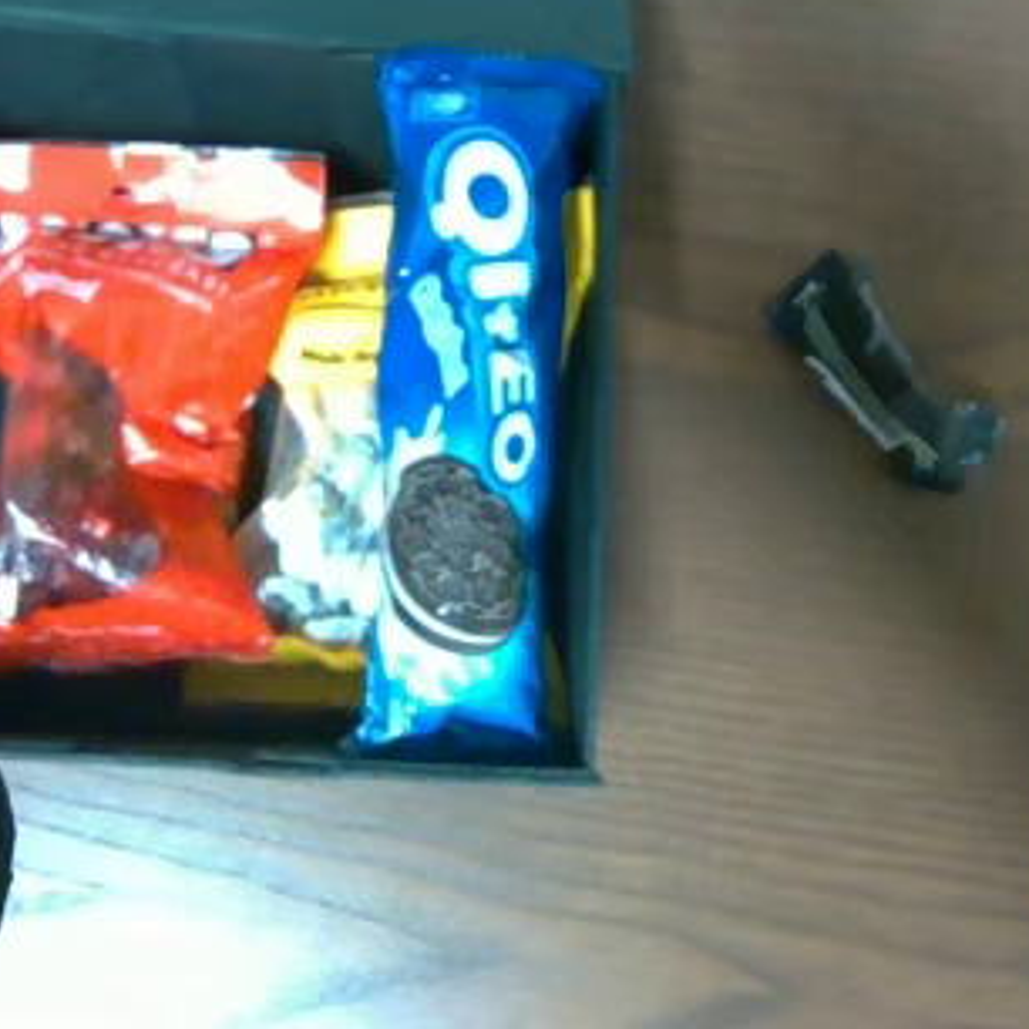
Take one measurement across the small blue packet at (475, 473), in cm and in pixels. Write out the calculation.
Physical size ≈ 17.2 cm
Opposite edges: (466, 753), (491, 54)
Apparent size = √((491 − 466)² + (753 − 54)²) = 699 px
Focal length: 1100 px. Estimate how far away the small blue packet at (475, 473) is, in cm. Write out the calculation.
Depth = focal length × physical size / apparent size = 1100 × 17.2 / 699 = 27.1 cm
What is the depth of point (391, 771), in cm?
24.6
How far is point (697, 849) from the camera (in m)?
0.323
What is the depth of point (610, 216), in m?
0.279
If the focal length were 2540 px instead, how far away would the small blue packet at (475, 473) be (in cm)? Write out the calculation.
Depth = focal length × physical size / apparent size = 2540 × 17.2 / 699 = 62.5 cm
